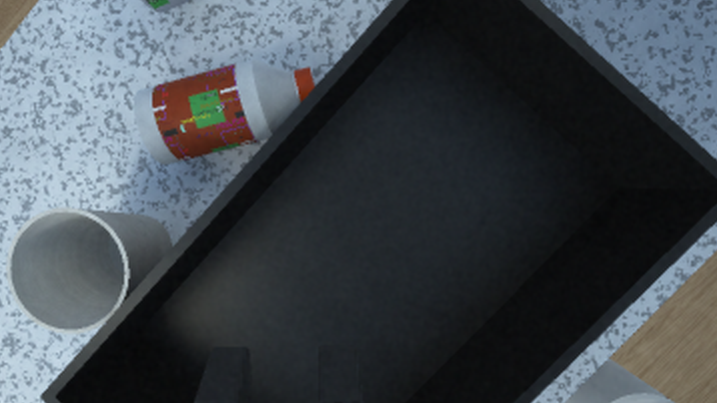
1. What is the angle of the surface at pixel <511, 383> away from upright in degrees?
0
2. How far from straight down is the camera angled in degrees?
3
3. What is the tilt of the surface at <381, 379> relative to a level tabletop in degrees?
0
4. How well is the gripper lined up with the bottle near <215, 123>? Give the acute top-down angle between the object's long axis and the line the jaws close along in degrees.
13
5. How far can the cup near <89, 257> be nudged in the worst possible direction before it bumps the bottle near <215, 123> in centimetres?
4.9
